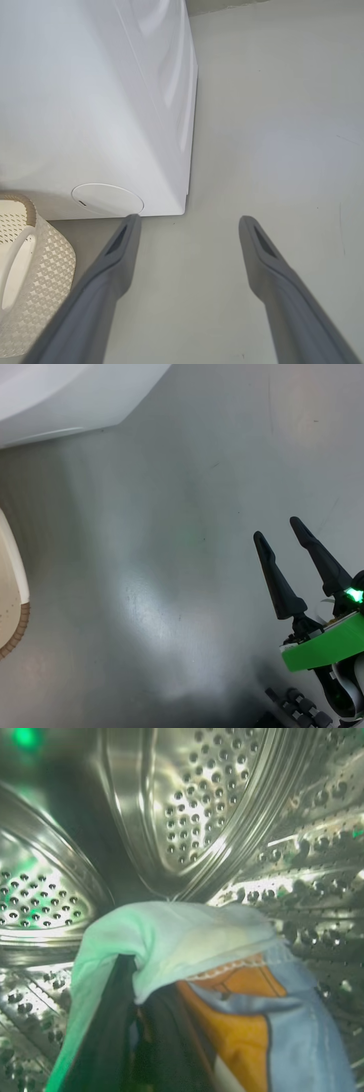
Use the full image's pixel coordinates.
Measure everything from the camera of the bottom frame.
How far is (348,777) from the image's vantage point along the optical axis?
209mm

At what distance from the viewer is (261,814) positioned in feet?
0.850

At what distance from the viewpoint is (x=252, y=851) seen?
0.895 ft

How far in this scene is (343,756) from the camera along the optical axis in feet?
0.679

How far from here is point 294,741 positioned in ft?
0.729

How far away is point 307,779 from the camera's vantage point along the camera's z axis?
0.757 ft
